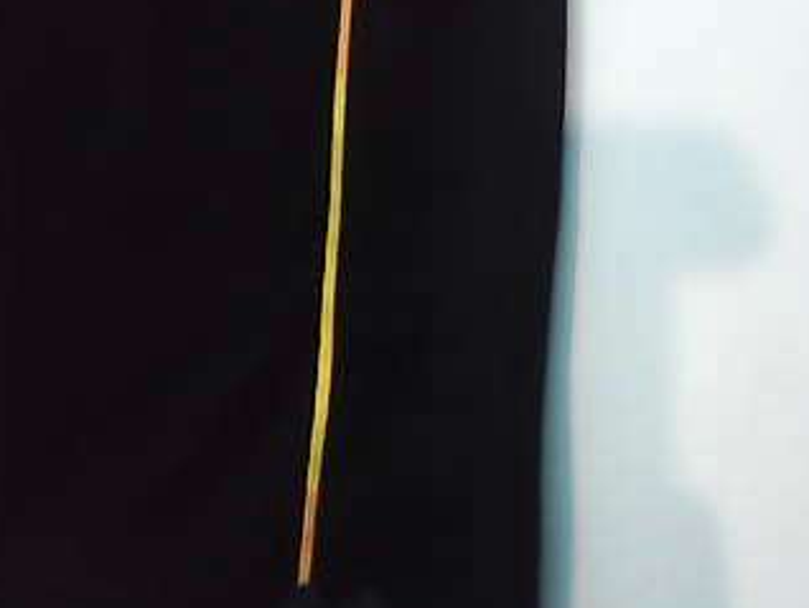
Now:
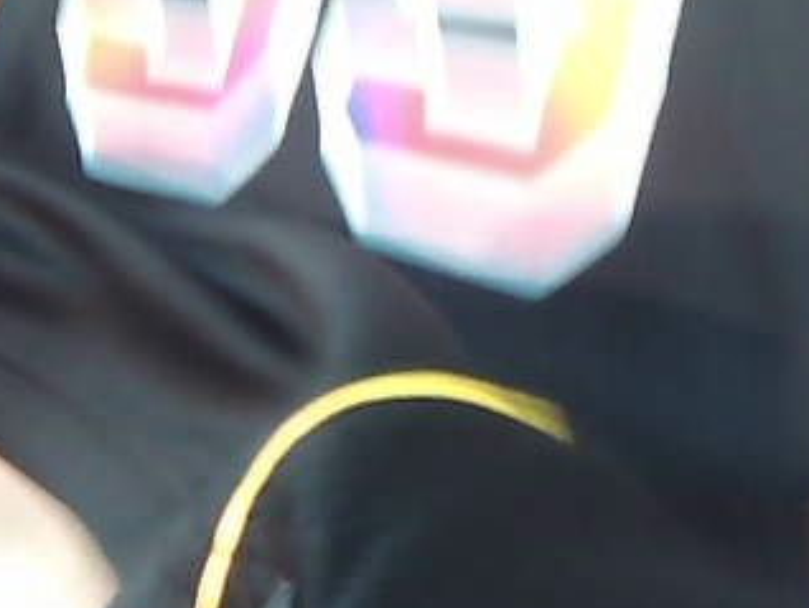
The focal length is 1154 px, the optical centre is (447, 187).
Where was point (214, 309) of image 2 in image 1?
out of view
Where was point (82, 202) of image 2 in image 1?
out of view
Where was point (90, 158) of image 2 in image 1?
out of view
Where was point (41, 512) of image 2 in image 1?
out of view
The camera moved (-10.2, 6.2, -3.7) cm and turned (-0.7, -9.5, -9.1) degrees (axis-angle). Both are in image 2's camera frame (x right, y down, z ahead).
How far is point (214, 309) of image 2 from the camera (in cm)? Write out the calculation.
In image 1: out of view, so can't triangulate
Depth ≈ 33.1 cm
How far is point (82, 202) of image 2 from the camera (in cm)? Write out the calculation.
In image 1: out of view, so can't triangulate
Depth ≈ 36.7 cm
